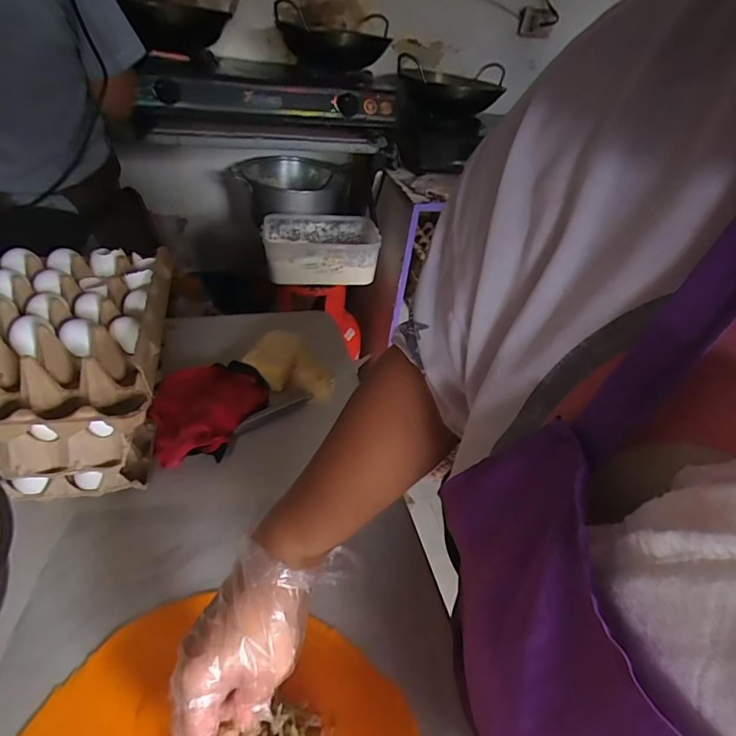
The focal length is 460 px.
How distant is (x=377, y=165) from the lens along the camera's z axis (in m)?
1.28

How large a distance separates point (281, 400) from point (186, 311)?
91.8cm

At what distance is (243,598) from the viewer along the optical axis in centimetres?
28.7

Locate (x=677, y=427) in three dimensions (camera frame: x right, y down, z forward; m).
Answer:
(0.105, 0.020, 0.156)

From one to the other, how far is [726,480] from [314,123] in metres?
1.19

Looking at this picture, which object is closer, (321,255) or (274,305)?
(321,255)

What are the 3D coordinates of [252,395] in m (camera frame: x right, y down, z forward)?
(-0.150, 0.035, 0.597)

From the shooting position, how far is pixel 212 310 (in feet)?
4.74

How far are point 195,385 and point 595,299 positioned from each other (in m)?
0.53

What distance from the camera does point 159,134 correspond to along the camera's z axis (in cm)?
102.5

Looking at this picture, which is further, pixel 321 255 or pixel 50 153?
pixel 321 255

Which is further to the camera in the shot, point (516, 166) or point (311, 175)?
point (311, 175)

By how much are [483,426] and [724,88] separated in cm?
16.6

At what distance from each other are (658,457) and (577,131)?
0.438 ft

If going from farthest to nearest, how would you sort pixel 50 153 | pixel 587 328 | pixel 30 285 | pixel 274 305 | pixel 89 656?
pixel 274 305 → pixel 50 153 → pixel 30 285 → pixel 89 656 → pixel 587 328

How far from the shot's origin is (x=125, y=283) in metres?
0.54

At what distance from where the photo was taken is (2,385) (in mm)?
453

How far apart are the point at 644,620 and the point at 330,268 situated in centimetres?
111.6

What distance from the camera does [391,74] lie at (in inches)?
54.48

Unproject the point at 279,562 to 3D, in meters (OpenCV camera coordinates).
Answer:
(-0.057, 0.124, 0.295)

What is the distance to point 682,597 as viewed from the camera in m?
0.13

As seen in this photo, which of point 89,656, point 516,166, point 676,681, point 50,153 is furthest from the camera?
point 50,153

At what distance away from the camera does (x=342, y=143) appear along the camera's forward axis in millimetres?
1157
